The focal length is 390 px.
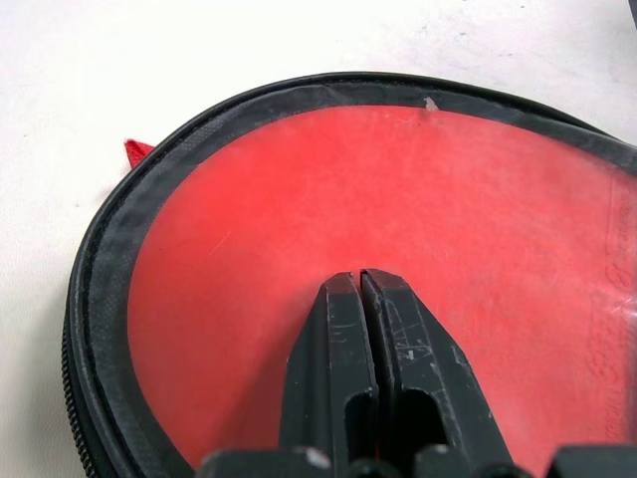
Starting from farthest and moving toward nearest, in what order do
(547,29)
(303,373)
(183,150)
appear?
(547,29) → (183,150) → (303,373)

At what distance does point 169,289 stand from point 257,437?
4.4 cm

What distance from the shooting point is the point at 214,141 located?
0.439 feet

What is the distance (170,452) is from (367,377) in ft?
0.16

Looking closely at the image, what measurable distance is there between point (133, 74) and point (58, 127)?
0.04 meters

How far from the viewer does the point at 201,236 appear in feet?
0.37

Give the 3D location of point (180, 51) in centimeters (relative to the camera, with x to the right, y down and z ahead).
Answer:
(-6.9, -9.8, 19.7)

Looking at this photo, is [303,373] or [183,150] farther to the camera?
[183,150]

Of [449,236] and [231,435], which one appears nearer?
[231,435]

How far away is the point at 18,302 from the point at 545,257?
0.16 meters

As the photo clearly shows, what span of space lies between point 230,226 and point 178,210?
0.02 meters

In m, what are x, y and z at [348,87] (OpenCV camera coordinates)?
(0.013, -0.064, 0.161)

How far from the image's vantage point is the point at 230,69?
0.628 feet

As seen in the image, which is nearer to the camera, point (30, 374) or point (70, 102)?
point (30, 374)

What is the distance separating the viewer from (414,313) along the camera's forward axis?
0.242ft

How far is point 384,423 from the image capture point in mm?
62

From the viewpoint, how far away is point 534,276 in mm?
112

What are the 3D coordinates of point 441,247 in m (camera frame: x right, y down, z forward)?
(0.036, 0.001, 0.115)

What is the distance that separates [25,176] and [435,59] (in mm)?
199

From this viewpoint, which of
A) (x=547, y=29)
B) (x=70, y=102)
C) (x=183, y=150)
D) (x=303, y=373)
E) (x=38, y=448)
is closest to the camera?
(x=303, y=373)

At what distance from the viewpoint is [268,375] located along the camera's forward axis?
0.09 m

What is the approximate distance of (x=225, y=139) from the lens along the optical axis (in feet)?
0.44

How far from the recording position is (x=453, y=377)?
0.06 meters
